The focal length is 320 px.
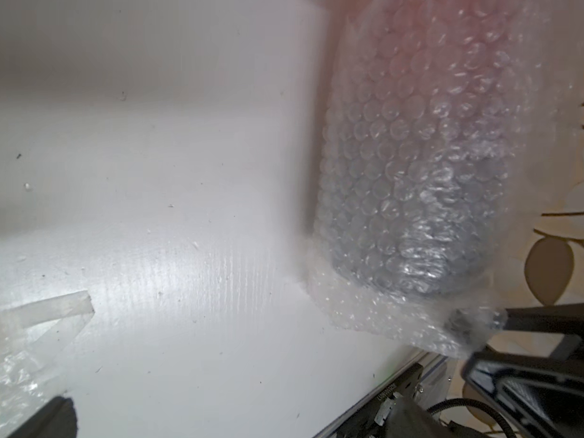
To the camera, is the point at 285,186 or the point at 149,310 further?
the point at 285,186

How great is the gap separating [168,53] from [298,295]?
19.0cm

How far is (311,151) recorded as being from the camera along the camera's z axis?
229 mm

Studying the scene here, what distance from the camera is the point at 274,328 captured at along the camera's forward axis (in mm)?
255

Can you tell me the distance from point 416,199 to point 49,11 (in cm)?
18.7

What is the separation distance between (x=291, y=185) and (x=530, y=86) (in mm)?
126

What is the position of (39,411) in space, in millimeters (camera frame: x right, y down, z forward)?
(-66, 48, 71)

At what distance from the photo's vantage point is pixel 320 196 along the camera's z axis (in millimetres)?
231

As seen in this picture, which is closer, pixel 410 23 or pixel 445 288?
pixel 410 23

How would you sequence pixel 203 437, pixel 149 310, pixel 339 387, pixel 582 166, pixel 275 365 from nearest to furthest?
pixel 149 310, pixel 203 437, pixel 275 365, pixel 339 387, pixel 582 166

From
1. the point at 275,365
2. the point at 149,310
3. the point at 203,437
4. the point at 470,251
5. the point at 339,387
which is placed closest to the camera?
the point at 149,310

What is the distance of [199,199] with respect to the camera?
0.172m

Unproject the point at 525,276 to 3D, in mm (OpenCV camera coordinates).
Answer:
(393, 96, 635)

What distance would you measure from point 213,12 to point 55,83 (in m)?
0.080

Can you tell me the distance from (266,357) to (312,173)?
142mm

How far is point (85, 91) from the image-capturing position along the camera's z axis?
11.9 cm

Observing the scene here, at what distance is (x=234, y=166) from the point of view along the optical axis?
0.184m

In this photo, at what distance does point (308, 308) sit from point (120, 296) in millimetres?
170

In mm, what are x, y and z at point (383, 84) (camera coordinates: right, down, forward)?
(47, -67, 188)

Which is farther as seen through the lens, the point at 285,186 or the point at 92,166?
the point at 285,186

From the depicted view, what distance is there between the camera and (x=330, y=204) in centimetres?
22.3

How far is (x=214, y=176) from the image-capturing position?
17.6 centimetres

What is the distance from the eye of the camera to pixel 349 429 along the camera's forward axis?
401 mm
